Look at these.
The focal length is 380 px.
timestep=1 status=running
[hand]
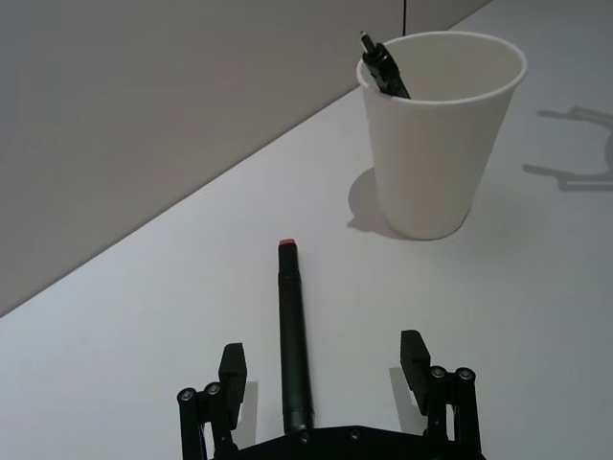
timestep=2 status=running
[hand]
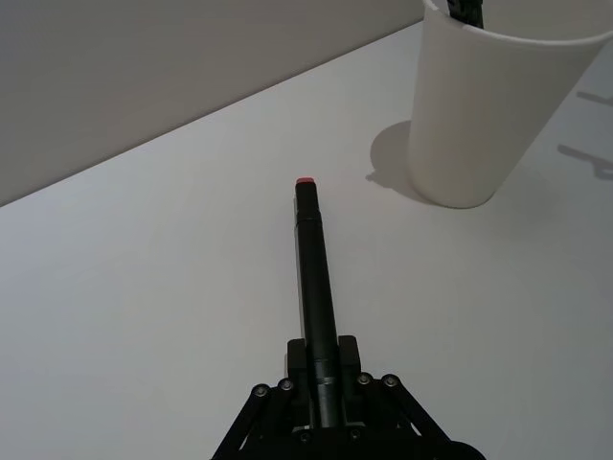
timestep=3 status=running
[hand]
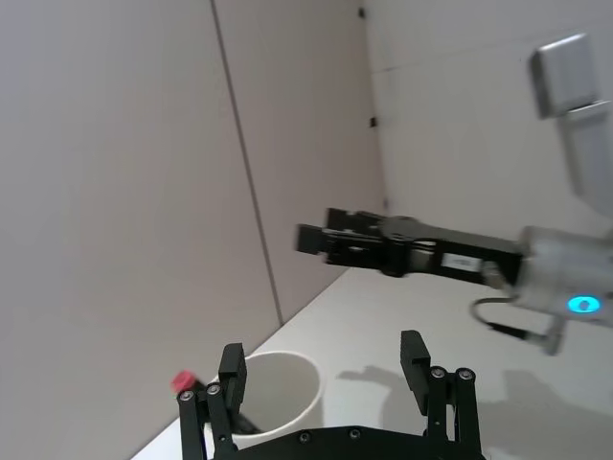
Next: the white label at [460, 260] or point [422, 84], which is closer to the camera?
the white label at [460, 260]
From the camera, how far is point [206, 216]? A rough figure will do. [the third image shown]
approximately 17 in
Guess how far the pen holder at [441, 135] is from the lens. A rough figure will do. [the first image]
approximately 8 in
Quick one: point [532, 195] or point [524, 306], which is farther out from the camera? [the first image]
point [532, 195]
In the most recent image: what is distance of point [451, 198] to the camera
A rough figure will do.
approximately 30 in
